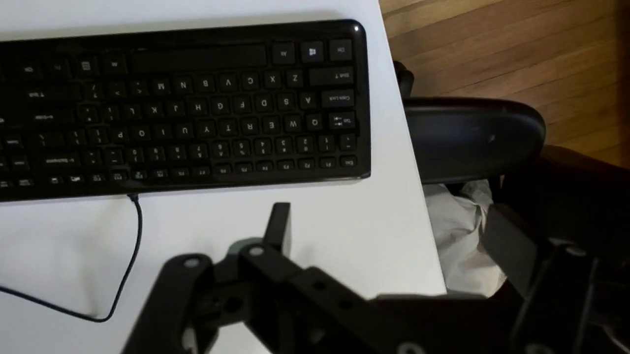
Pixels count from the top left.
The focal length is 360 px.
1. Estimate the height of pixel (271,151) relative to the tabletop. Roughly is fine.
It's 17 mm up.
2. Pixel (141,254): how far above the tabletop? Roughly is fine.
It's 0 mm up.
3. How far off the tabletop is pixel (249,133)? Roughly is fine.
It's 18 mm up.
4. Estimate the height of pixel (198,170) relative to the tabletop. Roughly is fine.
It's 19 mm up.
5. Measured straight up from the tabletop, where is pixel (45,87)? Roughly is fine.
It's 16 mm up.
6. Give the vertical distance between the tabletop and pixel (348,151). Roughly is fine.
It's 17 mm up.
